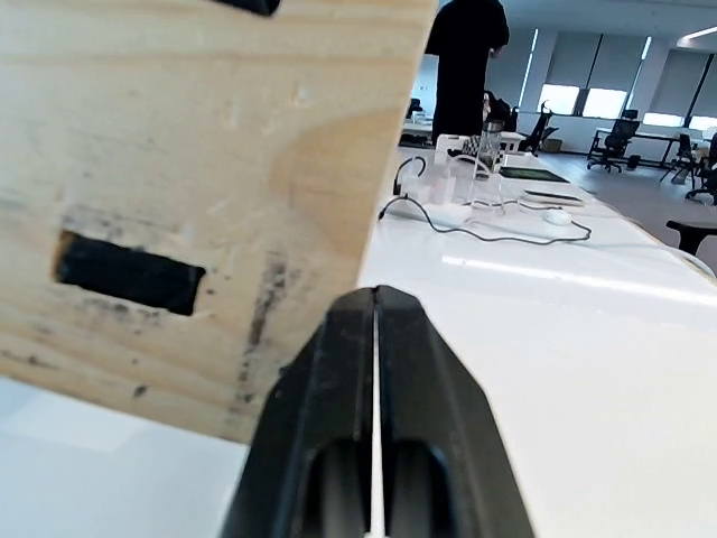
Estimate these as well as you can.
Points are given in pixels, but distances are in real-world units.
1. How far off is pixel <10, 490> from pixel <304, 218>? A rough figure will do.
0.24 m
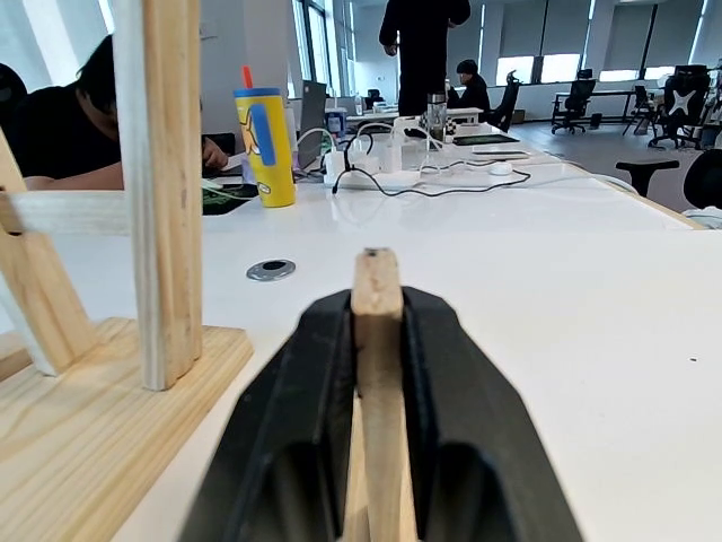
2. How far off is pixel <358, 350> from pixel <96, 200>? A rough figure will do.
0.18 m
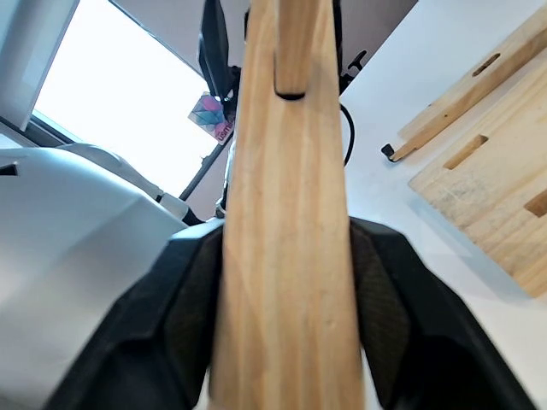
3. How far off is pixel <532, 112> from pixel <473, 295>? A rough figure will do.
0.14 m
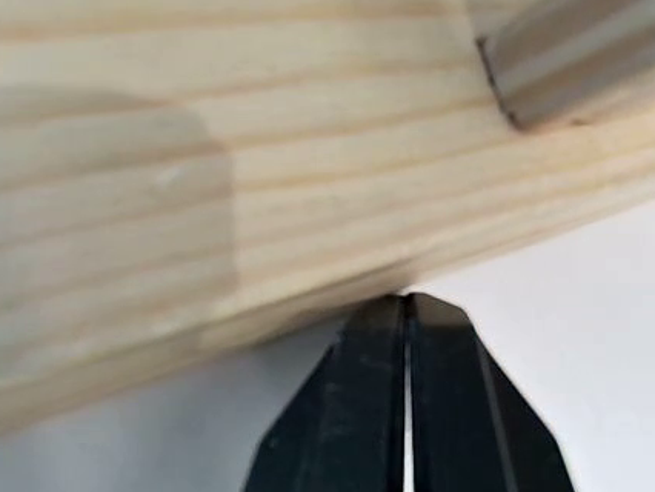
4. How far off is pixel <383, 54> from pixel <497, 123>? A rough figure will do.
0.02 m
